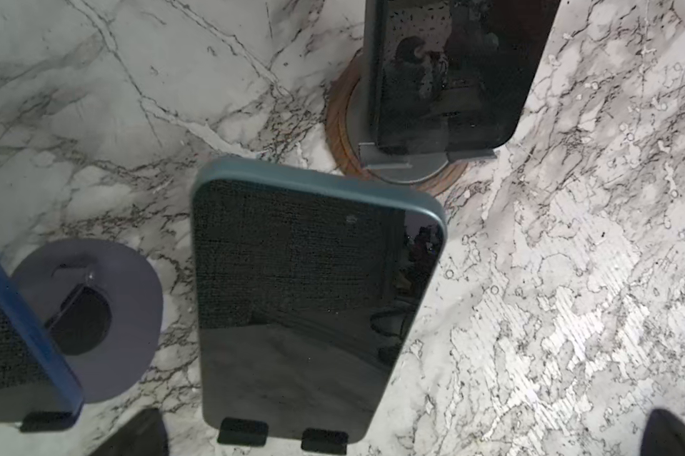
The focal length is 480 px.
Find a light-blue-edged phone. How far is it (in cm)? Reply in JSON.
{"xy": [316, 248], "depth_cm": 13.4}
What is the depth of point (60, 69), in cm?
26.6
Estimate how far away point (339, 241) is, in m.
0.132
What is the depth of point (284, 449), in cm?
27.0
